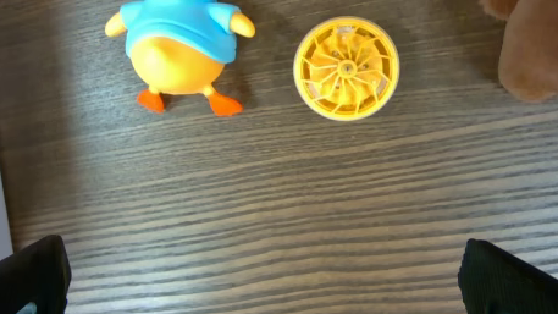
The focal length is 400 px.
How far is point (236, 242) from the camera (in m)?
0.242
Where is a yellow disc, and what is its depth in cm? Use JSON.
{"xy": [346, 70], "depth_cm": 19.4}
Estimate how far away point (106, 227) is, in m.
0.254
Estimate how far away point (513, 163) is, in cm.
21.2
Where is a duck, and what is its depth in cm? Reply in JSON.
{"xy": [182, 27], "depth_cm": 18.7}
